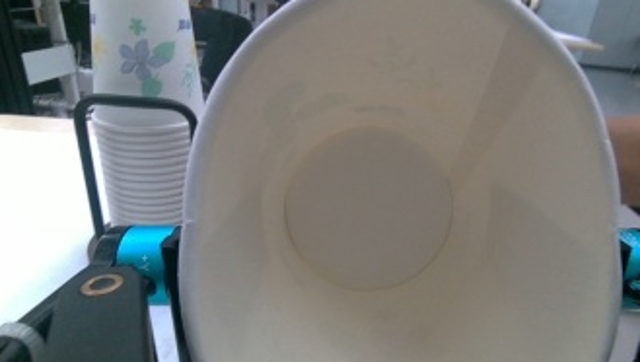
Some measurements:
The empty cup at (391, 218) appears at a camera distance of 0.101 meters.
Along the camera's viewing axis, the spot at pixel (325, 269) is 0.106 meters out.
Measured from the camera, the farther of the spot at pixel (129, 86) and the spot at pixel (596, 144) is the spot at pixel (129, 86).
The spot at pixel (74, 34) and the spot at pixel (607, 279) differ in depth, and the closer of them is the spot at pixel (607, 279).
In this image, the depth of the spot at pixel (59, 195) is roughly 0.398 meters.
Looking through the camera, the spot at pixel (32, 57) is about 2.103 meters away.
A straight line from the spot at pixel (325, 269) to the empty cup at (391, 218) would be 0.021 meters long.
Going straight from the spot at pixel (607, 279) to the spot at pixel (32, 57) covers 2.569 meters.
